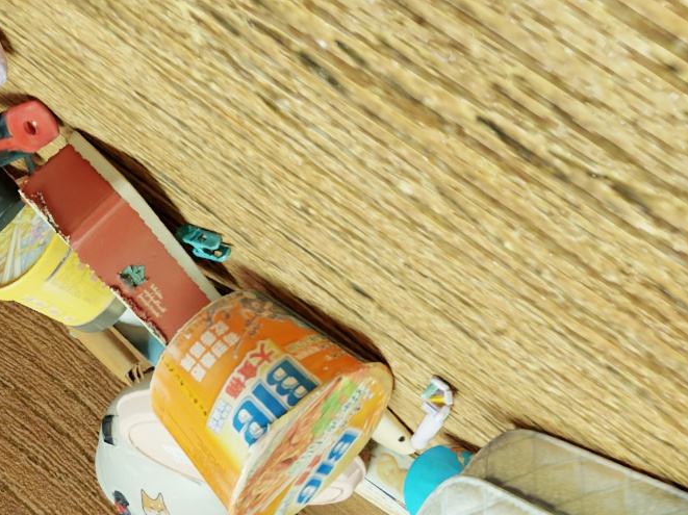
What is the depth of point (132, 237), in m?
0.652
